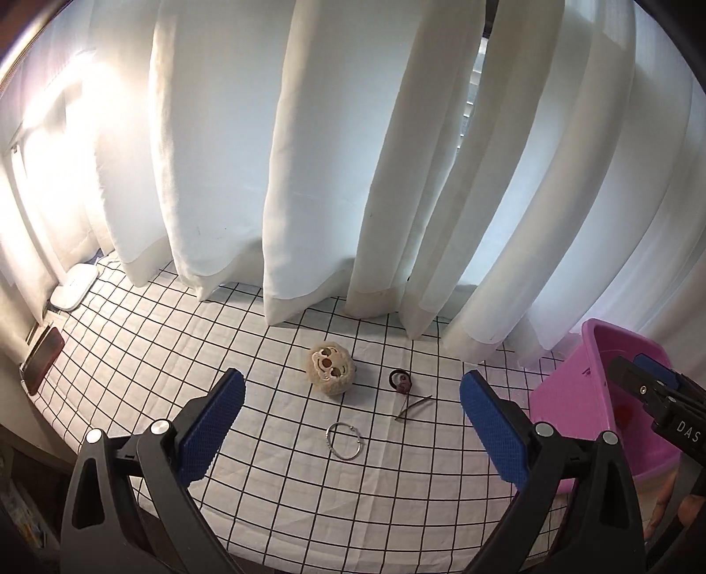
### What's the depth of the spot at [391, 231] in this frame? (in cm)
33.0 centimeters

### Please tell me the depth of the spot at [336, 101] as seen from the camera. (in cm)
21.3 centimeters

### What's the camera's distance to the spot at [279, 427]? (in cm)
32.3 centimeters

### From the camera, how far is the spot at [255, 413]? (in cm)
33.0 centimeters

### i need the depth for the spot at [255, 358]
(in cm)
38.7 centimeters

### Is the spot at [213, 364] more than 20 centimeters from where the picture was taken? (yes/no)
Yes

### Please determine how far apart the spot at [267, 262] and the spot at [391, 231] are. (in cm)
16.6 centimeters

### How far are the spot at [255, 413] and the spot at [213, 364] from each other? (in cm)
10.4 centimeters

